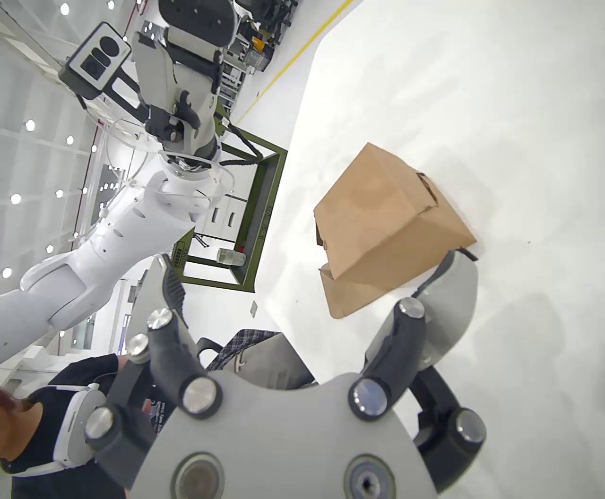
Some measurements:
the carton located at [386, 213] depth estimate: 5.8in
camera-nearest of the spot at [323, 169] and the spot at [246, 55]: The spot at [323, 169]
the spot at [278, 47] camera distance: 143.1in
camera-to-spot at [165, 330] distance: 3.0in
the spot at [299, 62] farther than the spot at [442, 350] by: 100.4in
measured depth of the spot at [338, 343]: 10.9in
